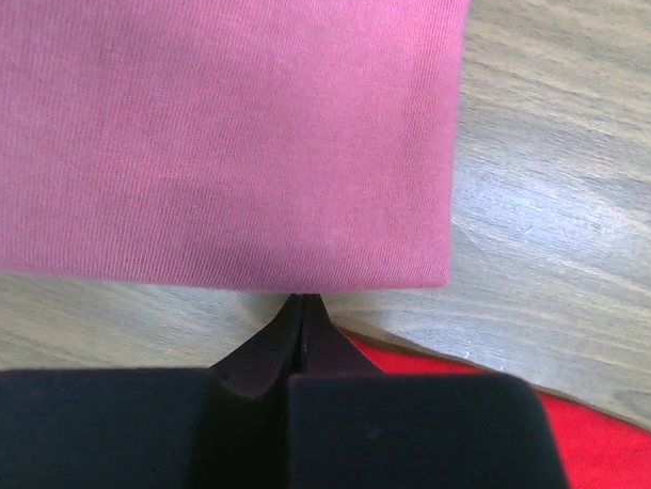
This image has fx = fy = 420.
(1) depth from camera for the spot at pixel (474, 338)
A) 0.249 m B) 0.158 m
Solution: B) 0.158 m
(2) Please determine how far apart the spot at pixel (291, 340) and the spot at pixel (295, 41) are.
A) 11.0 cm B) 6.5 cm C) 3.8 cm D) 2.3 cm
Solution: B) 6.5 cm
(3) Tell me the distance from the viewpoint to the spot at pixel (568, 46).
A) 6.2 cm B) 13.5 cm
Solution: B) 13.5 cm
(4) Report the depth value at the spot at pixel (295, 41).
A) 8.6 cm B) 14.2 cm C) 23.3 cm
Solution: A) 8.6 cm
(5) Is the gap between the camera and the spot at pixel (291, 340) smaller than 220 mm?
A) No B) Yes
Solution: B) Yes
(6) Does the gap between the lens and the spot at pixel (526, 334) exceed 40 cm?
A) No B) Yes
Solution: A) No
